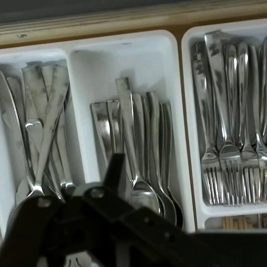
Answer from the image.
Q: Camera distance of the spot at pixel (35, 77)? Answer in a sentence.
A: That's 0.380 metres.
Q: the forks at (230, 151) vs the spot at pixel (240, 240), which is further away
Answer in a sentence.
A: That would be the forks at (230, 151).
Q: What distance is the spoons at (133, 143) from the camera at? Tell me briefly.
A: Roughly 0.379 metres.
